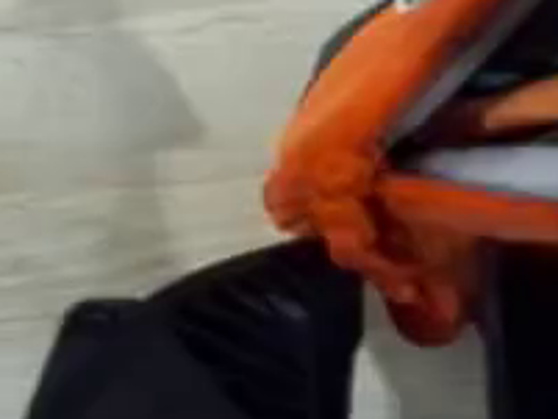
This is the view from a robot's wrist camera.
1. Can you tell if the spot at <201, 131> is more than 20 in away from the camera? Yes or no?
No
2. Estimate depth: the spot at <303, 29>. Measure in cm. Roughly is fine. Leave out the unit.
27
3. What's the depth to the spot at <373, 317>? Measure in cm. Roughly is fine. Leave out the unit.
27
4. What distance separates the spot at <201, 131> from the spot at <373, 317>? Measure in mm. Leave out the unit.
70
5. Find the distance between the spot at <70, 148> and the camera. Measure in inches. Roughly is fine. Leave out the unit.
12
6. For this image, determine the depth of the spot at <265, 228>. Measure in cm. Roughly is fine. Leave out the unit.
28
